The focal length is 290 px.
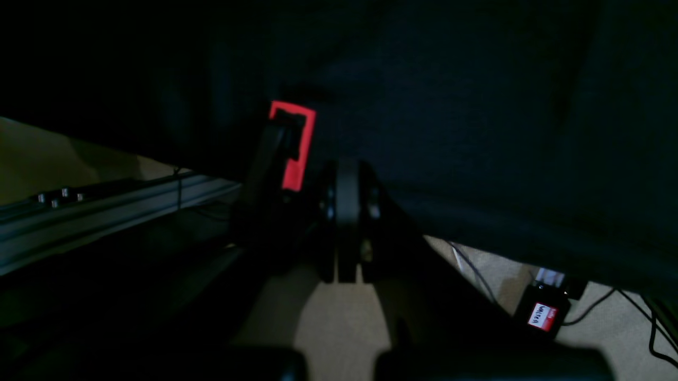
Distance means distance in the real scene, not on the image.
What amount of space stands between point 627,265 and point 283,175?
20.1 cm

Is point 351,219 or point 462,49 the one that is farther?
point 462,49

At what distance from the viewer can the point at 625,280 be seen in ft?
0.512

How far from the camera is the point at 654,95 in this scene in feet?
0.430

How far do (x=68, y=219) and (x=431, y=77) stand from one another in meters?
0.500

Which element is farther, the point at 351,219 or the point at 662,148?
the point at 662,148

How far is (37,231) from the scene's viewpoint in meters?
0.369

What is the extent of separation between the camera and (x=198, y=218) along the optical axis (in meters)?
0.657

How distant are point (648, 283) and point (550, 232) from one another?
0.057 m

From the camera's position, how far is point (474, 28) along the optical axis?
0.486 feet

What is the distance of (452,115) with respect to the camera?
0.529 feet

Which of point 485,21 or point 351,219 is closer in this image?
point 351,219

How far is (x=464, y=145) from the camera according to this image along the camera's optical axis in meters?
0.163

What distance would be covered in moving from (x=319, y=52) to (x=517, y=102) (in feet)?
0.377

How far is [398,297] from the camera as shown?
2.94 inches

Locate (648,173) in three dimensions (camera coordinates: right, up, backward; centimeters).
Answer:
(14.9, 1.0, -13.9)

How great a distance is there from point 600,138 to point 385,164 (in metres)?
0.109

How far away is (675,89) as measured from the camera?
0.128 m

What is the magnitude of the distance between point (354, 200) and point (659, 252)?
0.172 metres

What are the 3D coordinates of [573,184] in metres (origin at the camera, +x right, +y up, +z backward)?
(0.121, 0.005, -0.150)

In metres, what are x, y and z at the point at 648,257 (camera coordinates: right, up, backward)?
(0.161, -0.034, -0.149)
